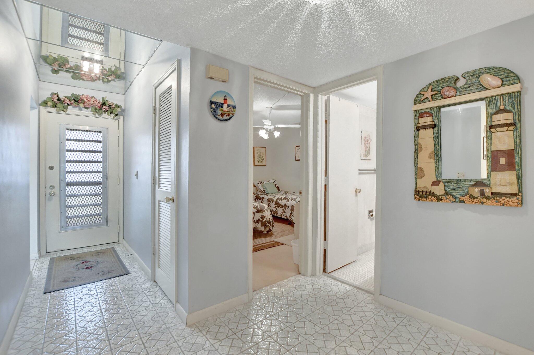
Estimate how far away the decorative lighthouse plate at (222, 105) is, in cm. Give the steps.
Edges: (222, 90), (222, 121)
Real span ≈ 25.7 cm
Apparent span = 121 - 90 = 31 px
Focal length ≈ 250 px
Depth = focal length * real span / apparent span = 250 * 25.7 / 31 = 207.3 cm
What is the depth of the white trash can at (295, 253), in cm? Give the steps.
Edges: (295, 239), (295, 264)
Real span ≈ 31.9 cm
Apparent span = 264 - 239 = 25 px
Depth = focal length * real span / apparent span = 250 * 31.9 / 25 = 319.0 cm
